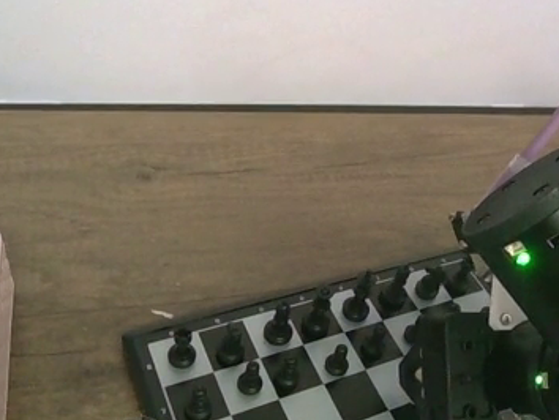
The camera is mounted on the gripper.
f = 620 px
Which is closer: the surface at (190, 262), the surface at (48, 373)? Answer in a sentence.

Between the surface at (190, 262) and the surface at (48, 373), the one more in the foreground is the surface at (48, 373).

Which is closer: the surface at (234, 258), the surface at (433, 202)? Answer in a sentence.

Between the surface at (234, 258) and the surface at (433, 202), the one more in the foreground is the surface at (234, 258).

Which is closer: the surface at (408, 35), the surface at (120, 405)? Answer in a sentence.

Between the surface at (408, 35) and the surface at (120, 405), the one more in the foreground is the surface at (120, 405).

